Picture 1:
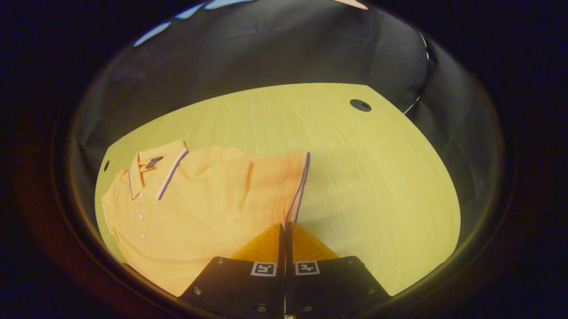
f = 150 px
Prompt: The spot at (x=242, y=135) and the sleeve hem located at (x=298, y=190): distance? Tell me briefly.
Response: Around 13.9cm, point to point.

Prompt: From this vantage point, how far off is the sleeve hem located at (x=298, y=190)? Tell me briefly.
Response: I'd estimate 16.4cm.

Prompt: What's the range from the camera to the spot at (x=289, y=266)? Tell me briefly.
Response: Its depth is about 6.7cm.

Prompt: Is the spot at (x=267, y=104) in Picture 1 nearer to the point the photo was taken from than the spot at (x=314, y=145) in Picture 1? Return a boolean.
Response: false

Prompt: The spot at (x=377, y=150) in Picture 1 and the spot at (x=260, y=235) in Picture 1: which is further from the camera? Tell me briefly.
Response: That would be the spot at (x=377, y=150) in Picture 1.

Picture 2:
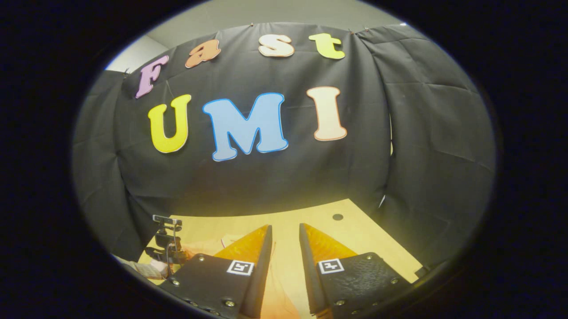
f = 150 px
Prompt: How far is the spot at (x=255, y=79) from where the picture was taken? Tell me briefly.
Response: About 56.8cm.

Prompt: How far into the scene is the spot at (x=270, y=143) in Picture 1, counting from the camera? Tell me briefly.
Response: Roughly 21.2cm from the viewpoint.

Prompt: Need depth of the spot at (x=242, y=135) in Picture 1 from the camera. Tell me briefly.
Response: Roughly 22.6cm from the viewpoint.

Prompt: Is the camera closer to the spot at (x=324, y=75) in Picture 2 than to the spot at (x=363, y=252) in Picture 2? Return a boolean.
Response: false

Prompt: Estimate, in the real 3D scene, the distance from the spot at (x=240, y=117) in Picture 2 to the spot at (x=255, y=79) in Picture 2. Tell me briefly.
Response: ~23.4cm

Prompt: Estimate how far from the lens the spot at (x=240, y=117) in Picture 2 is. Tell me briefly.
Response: Maybe 59.0cm.

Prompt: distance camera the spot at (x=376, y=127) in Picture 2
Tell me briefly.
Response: The camera is 63.5cm from the spot at (x=376, y=127) in Picture 2.

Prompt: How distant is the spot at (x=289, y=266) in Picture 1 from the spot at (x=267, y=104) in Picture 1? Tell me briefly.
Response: I get 31.1cm.

